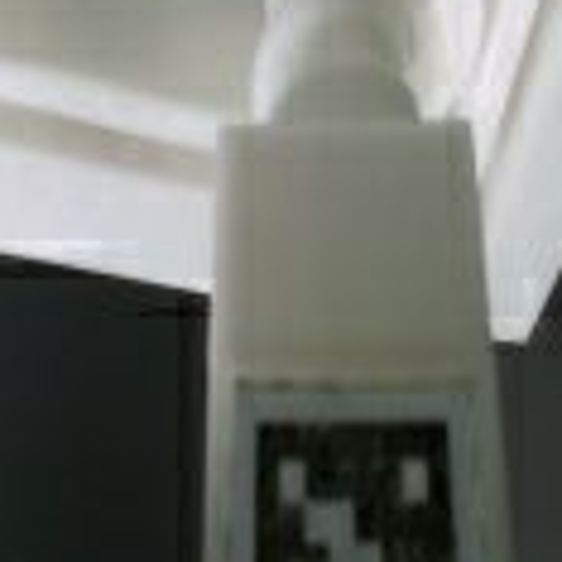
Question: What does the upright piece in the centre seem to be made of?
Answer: It looks like it is made of smooth plastic.

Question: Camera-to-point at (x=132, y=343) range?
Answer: Somewhere near 25 cm.

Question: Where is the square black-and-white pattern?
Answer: On the front of the central upright piece

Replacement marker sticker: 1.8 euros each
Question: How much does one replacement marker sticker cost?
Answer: One replacement marker sticker costs 1.8 euros.

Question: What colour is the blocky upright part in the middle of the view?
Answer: Off-white

